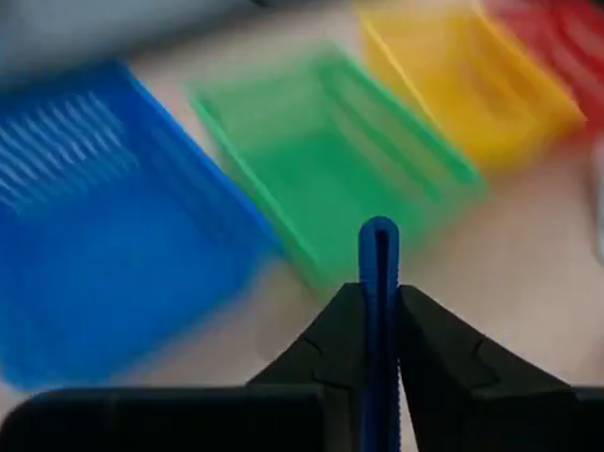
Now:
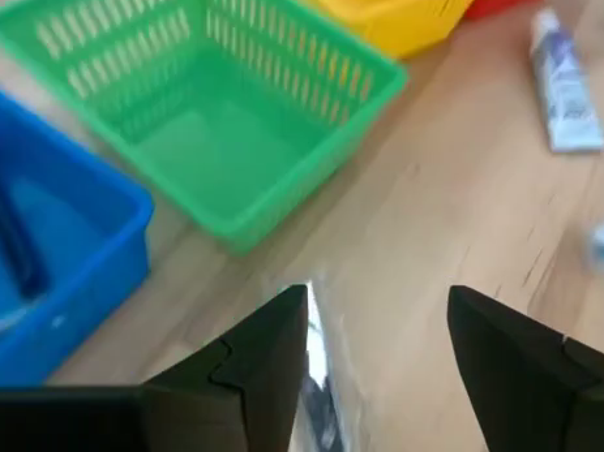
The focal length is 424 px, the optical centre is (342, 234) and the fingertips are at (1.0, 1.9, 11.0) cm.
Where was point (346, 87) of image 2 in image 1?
[435, 182]
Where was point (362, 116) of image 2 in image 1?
[441, 205]
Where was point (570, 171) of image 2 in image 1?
out of view
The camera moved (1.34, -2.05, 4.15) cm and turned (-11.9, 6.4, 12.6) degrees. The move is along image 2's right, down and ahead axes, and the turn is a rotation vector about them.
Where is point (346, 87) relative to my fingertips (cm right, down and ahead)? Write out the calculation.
Match in image 1: (435, 182)
Lens distortion: small, but there's too little parallax to triangulate reliably
Depth ≈ 21.5 cm
Right of the camera = (x − centre x) × depth ÷ focal length = (346 − 342) × 21.5 ÷ 424 = 0.2 cm
Down from the camera = (y − centre y) × depth ÷ focal length = (87 − 234) × 21.5 ÷ 424 = -7.5 cm
Offset = (right, down, depth) − fingertips = (0.2, -7.5, 21.5) − (1.0, 1.9, 11.0) = (-0.8, -9.4, 10.5) cm
Is that point where the fingertips would close? no
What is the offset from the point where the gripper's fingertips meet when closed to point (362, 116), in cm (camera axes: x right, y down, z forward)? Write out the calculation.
Match in image 1: (441, 205)
Lens distortion: small
Without the rotation = (441, 205) rotated by (11.9, -6.4, -12.6) degrees = (377, 99)
Parallax in y = 99 − 116 = -17 px
Pixels from centre = 99 − 234 = -135 px
Depth = (focal length × move down − pixels from centre × move ahead) ÷ parallax = (424 × (-2.05) − (-135) × 4.15) ÷ (-17) = (-869.2 − (-560.25)) ÷ (-17) = -308.95 ÷ (-17) = 18.2 cm
Right of the camera = (x − centre x) × depth ÷ focal length = (362 − 342) × 18.2 ÷ 424 = 0.9 cm
Down from the camera = (y − centre y) × depth ÷ focal length = (116 − 234) × 18.2 ÷ 424 = -5.1 cm
Offset = (right, down, depth) − fingertips = (0.9, -5.1, 18.2) − (1.0, 1.9, 11.0) = (-0.1, -7.0, 7.2) cm
Is that point where the fingertips would close? no
